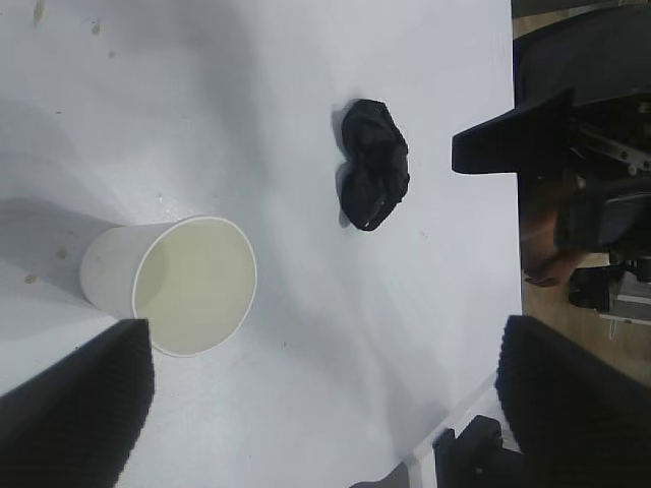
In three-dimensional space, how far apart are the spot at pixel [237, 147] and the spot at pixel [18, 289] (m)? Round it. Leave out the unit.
0.17

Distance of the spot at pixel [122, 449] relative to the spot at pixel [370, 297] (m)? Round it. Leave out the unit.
0.41

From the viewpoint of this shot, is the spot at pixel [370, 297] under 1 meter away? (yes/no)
yes

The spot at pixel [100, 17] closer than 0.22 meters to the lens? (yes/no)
no

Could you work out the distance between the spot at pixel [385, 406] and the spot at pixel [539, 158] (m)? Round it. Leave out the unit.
0.37

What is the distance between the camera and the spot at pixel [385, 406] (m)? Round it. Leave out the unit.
0.54

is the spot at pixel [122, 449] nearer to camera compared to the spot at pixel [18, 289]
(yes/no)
yes

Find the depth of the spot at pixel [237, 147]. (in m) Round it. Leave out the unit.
0.36

